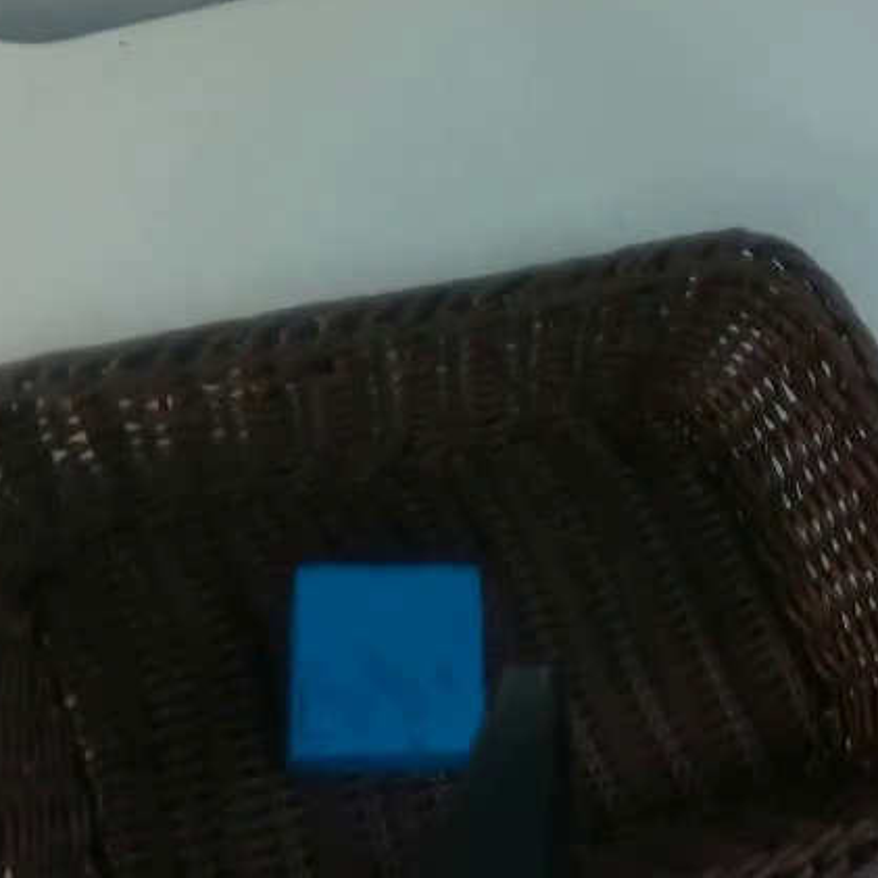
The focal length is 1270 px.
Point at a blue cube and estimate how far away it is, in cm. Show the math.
Location: (388, 637)
Edges: (290, 667), (483, 670)
Size in the image = sqrt((483 - 290)^2 + (670 - 667)^2) = 193 px
Real size ≈ 5.0 cm
Distance from the camera = focal length * real size / size in the image = 1270 * 5.0 / 193 = 32.9 cm
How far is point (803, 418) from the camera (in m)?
0.41
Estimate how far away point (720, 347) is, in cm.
42.3
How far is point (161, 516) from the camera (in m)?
0.39
